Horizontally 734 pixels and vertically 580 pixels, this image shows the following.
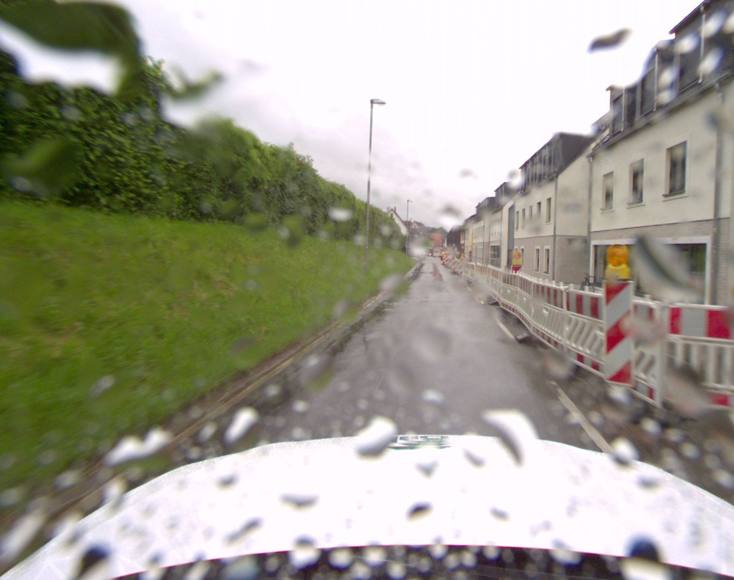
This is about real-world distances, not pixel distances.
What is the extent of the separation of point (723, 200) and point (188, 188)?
1247 centimetres

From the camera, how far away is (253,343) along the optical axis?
690cm

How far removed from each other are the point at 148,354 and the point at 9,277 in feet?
4.85

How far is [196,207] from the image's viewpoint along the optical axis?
1323 cm

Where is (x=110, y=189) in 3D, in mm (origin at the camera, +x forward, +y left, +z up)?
(9687, 4985, 1975)

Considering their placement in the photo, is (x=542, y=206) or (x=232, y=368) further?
(x=542, y=206)

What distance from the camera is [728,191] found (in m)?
9.93

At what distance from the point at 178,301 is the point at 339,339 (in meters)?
2.85

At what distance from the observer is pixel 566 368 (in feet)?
16.4

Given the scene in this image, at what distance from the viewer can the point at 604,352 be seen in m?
4.77

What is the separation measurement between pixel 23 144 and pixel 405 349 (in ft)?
22.0

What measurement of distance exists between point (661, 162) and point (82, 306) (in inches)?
563

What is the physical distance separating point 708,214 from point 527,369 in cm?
810

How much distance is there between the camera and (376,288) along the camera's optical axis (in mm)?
18327

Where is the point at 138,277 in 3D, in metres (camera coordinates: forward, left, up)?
(6.59, 2.98, 0.19)

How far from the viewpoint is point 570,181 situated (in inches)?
942

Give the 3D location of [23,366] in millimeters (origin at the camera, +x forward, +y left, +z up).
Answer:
(4117, 2721, -583)

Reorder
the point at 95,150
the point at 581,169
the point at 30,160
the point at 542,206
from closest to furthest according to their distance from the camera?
1. the point at 30,160
2. the point at 95,150
3. the point at 581,169
4. the point at 542,206

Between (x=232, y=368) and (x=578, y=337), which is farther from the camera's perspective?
(x=232, y=368)

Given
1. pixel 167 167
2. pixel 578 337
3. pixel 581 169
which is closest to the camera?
pixel 578 337

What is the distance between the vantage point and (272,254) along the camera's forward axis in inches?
479

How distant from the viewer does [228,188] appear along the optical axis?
47.1 ft

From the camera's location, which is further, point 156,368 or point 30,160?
point 30,160
